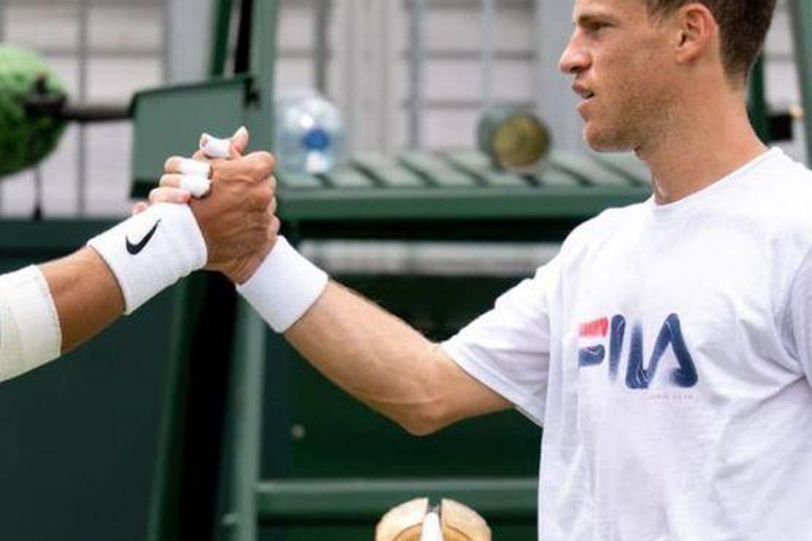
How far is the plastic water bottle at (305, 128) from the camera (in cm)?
1039.8
